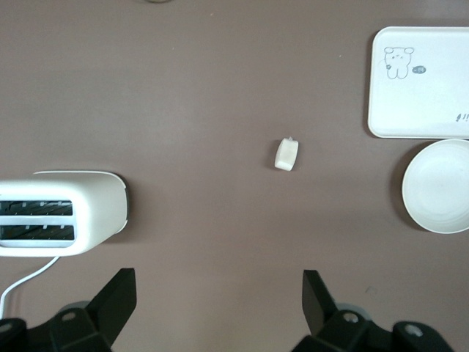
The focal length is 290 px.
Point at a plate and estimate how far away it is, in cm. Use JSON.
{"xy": [435, 182], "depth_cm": 60.6}
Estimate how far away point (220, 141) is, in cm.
60.4
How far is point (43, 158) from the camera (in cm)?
61.1
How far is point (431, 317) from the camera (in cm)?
64.4
